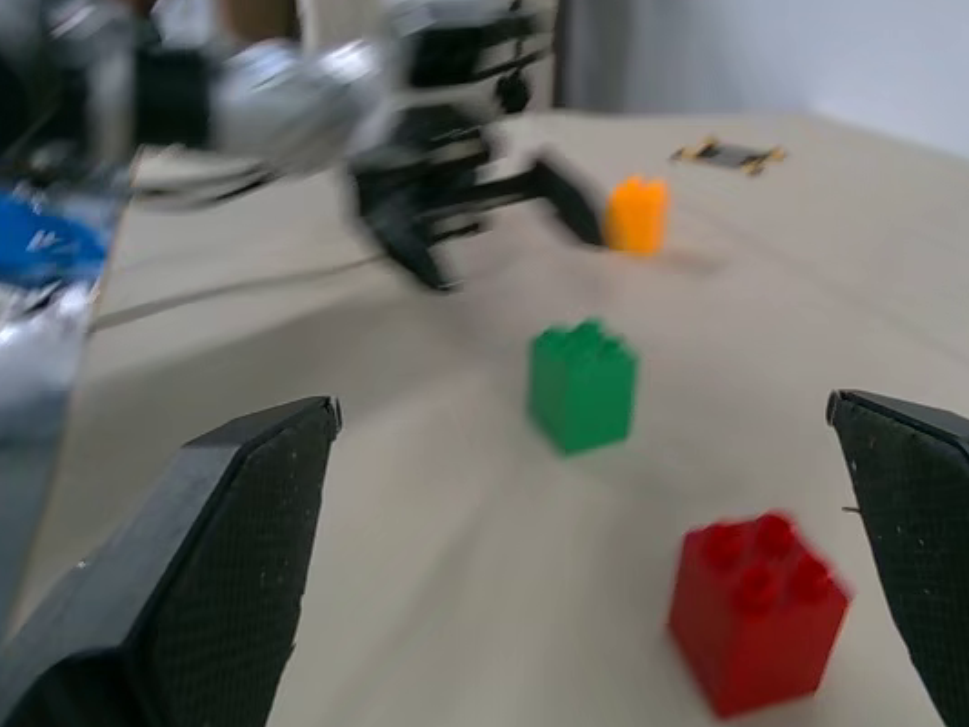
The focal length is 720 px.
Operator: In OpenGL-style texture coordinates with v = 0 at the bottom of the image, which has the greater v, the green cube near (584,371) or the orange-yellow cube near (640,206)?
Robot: the orange-yellow cube
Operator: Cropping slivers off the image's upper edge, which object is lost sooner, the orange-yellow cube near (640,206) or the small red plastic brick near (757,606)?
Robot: the orange-yellow cube
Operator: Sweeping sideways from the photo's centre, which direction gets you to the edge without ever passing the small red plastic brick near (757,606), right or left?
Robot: left
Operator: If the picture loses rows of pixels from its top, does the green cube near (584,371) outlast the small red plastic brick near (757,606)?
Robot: no
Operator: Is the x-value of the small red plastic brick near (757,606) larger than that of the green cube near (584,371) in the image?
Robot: yes
